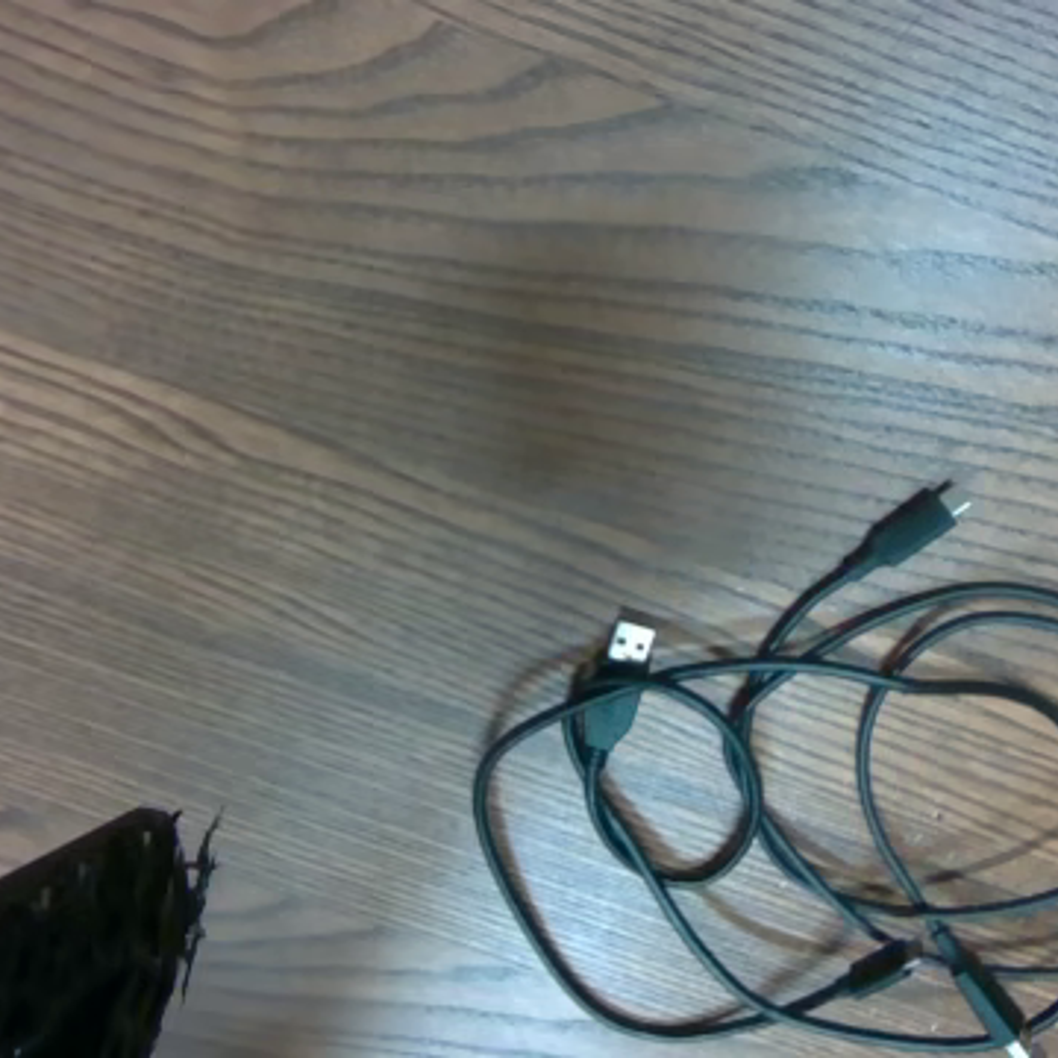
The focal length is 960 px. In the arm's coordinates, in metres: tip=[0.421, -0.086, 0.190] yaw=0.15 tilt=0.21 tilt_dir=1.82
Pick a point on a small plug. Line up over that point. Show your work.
Small plug: at (618, 665)
Where the gripper would land: (670, 483)
Offset right in the picture ≈ -0.016 m
Offset up in the picture ≈ -0.057 m
Picture right, in the arm's axes = (cos(yaw), sin(yaw)) = (cos(0.15), sin(0.15)) = (0.989, 0.149)
Picture up, in the arm's axes = (-sin(yaw), cos(yaw)) = (-0.149, 0.989)
Move = offset right · picture right + offset up · picture up = -0.016 · (0.989, 0.149) + (-0.057) · (-0.149, 0.989) = (-0.007, -0.059) m
Target = tip + move = (0.421, -0.086) + (-0.007, -0.059) = (0.414, -0.145) m
Length of the move = √((-0.007)² + (-0.059)²) = 0.059 m
Lined up to begin with (within 0.02 m)? 0.059 ≥ 0.02, so no
